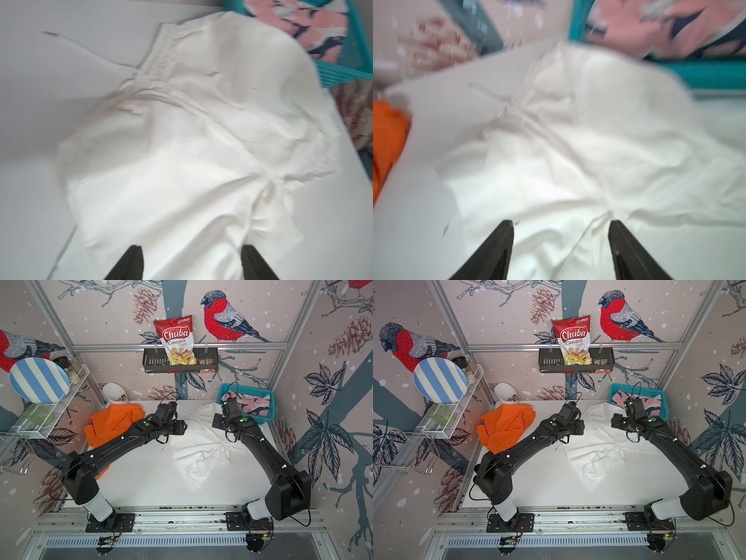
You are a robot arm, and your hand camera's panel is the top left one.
With the gripper as reference, the gathered waistband at 161,50 sits to the left.
The gathered waistband at 161,50 has a depth from the camera of 14.2 in.
